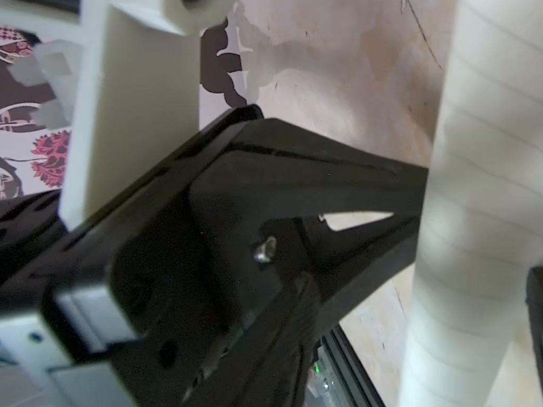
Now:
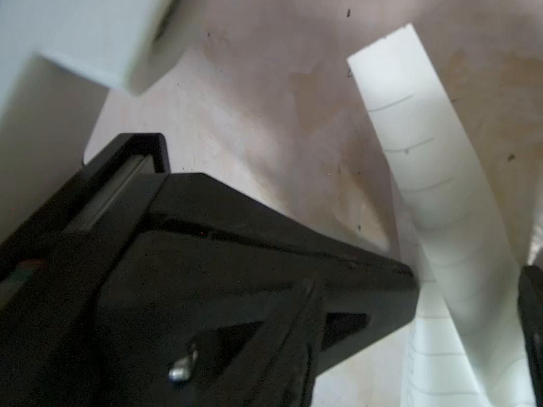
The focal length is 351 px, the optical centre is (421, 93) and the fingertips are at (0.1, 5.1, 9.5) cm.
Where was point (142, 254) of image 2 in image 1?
[222, 163]
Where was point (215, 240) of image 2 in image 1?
[278, 156]
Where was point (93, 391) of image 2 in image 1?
[200, 260]
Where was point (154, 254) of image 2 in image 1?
[230, 162]
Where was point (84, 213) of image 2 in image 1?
[200, 153]
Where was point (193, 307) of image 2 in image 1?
[259, 198]
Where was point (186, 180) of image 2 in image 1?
[262, 123]
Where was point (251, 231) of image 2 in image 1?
[306, 150]
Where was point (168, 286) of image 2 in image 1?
[237, 181]
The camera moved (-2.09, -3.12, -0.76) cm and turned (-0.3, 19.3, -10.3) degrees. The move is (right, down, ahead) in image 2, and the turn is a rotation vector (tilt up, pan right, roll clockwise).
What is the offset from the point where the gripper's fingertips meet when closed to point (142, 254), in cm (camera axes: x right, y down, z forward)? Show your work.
Match in image 1: (222, 163)
Lens distortion: small
Without the rotation = (222, 163) rotated by (0.3, -19.3, 10.3) degrees = (6, 122)
Disparity in x = 6 - 142 = -136 px
Pixels from centre = 6 - 421 = -415 px
Depth = (focal length · move right - pixels from centre · move ahead) / disparity = (351 · (-2.09) - (-415) · (-0.76)) / (-136) = (-733.59 - 315.4) / (-136) = -1048.99 / (-136) = 7.7 cm
Right of the camera ≈ -6.1 cm
Down from the camera ≈ 3.3 cm
From the fingertips = (right, down, depth) - fingertips = (-6.1, 3.3, 7.7) - (0.1, 5.1, 9.5) = (-6.2, -1.8, -1.8) cm
Between the fingers? no
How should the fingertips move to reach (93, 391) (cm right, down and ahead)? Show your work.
Match in image 1: (200, 260)
Lens distortion: small
Without the rotation = (200, 260) rotated by (0.3, -19.3, 10.3) degrees = (-61, 250)
Disparity in x = -61 - 93 = -154 px
Pixels from centre = -61 - 421 = -482 px
Depth = (focal length · move right - pixels from centre · move ahead) / disparity = (351 · (-2.09) - (-482) · (-0.76)) / (-154) = (-733.59 - 366.32) / (-154) = -1099.91 / (-154) = 7.1 cm
Right of the camera ≈ -6.7 cm
Down from the camera ≈ 5.7 cm
From the fingertips = (right, down, depth) - fingertips = (-6.7, 5.7, 7.1) - (0.1, 5.1, 9.5) = (-6.8, 0.6, -2.4) cm
Between the fingers? no
